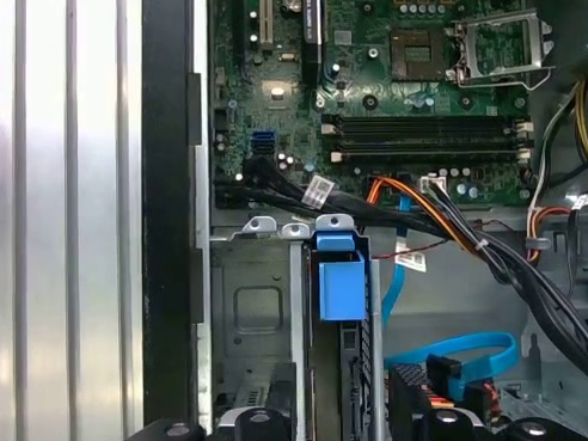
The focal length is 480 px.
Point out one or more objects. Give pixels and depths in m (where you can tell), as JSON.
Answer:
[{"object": "disk", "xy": [340, 298], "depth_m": 0.215}, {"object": "cables", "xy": [466, 239]}]

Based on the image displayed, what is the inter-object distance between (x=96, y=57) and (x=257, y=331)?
0.252m

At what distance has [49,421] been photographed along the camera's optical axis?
37.2 cm

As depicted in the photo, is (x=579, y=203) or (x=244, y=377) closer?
(x=579, y=203)

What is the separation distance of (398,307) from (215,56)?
0.241 meters

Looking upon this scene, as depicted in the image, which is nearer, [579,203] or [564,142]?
[579,203]

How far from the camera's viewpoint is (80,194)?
37.6cm

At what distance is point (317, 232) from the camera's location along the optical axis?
0.219 m

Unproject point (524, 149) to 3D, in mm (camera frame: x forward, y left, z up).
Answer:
(340, -170, 52)

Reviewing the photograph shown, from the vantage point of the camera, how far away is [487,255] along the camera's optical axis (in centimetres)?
29.8

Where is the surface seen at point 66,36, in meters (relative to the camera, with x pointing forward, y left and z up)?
(0.379, 0.182, 0.148)

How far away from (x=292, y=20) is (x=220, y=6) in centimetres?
5.6

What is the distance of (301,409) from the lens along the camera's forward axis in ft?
0.714

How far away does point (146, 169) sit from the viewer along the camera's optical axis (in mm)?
199

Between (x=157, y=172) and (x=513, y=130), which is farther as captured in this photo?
(x=513, y=130)

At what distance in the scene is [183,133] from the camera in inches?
7.90

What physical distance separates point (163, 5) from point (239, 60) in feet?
0.526

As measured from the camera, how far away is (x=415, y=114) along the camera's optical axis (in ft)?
1.179
